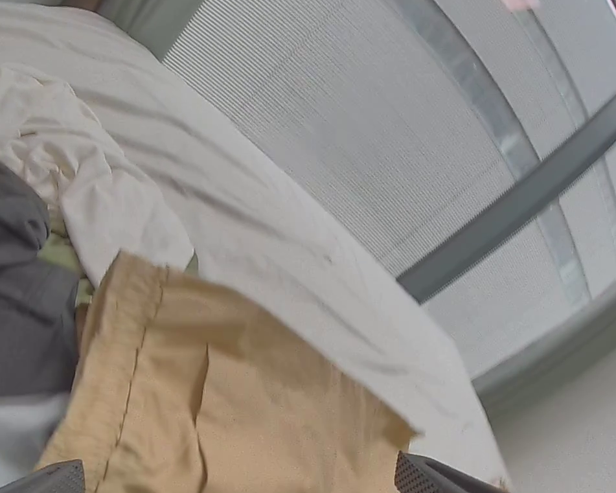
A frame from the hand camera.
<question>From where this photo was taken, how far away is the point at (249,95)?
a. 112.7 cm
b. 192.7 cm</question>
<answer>a.</answer>
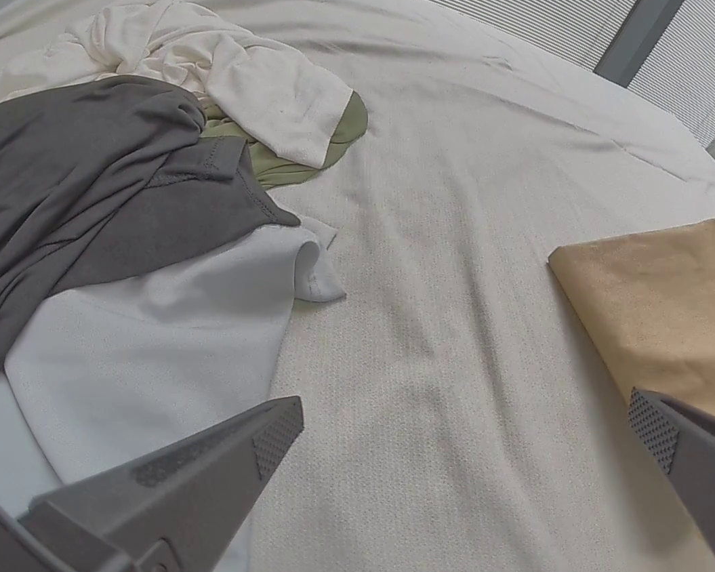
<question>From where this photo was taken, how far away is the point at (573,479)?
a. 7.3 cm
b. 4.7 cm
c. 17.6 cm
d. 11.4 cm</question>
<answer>c.</answer>
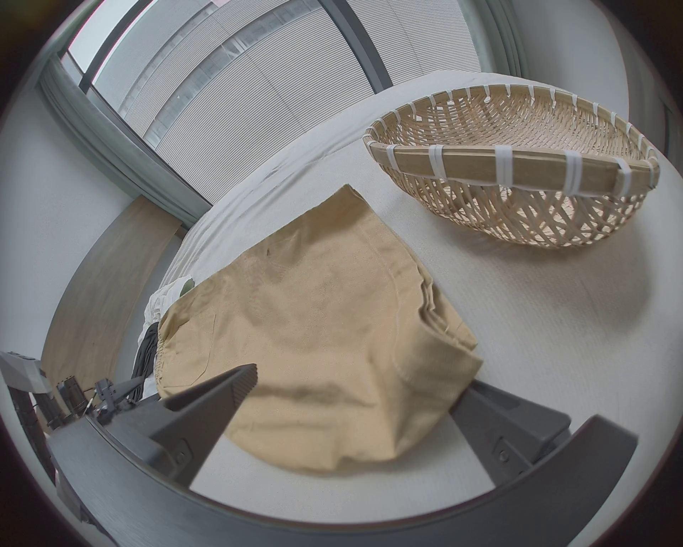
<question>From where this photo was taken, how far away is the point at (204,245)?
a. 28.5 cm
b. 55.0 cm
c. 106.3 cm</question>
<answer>b.</answer>
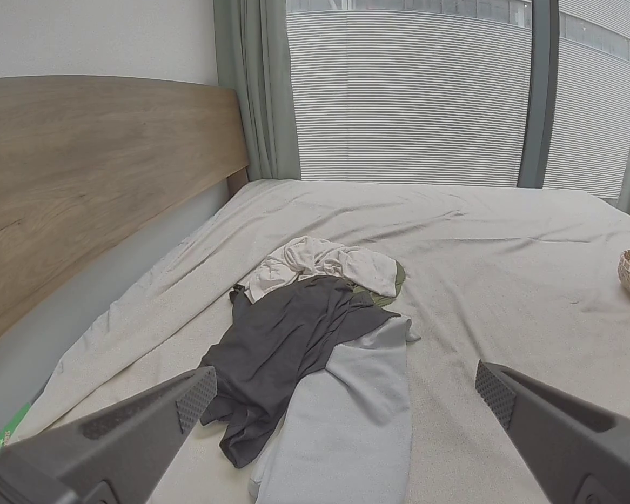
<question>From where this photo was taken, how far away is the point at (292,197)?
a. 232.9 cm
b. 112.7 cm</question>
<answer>b.</answer>
